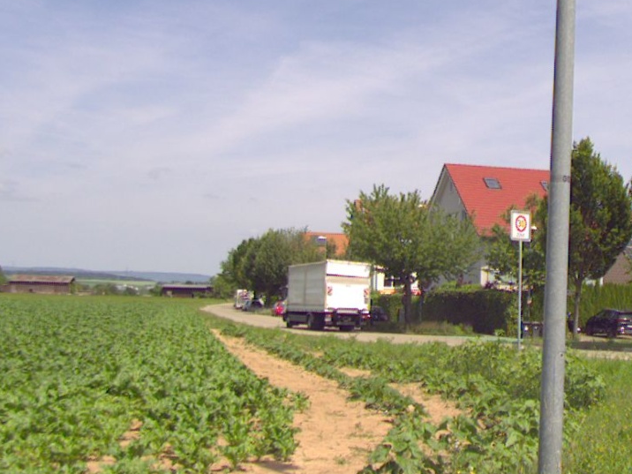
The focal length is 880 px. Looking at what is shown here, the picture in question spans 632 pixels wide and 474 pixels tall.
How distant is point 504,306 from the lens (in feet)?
156

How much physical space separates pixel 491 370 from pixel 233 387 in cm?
563

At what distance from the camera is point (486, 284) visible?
51692mm

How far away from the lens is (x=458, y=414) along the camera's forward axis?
1457 cm

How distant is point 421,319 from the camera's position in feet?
194

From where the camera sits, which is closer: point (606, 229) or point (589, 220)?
point (606, 229)

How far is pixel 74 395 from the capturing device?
13.8 meters

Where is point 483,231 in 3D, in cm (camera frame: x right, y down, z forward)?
(966, -27, 4951)

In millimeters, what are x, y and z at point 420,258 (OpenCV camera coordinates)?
(5535, 1084, 45461)

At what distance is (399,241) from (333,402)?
30714 millimetres

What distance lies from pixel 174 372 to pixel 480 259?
42.1 meters

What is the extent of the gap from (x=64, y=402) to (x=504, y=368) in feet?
32.1

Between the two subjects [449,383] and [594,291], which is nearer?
[449,383]

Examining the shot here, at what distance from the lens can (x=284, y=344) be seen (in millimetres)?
34876

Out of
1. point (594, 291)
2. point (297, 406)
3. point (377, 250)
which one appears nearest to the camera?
point (297, 406)

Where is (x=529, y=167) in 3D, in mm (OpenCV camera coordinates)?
(16190, -5087, 65078)

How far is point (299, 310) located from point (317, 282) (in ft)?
12.0

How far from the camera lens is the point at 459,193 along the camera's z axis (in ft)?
198

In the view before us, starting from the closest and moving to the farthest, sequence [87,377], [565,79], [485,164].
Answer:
1. [565,79]
2. [87,377]
3. [485,164]

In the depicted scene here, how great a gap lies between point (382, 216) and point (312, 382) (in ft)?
90.1

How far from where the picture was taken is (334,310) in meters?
45.7

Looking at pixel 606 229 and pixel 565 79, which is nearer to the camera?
pixel 565 79

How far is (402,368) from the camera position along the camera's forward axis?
20.3 m
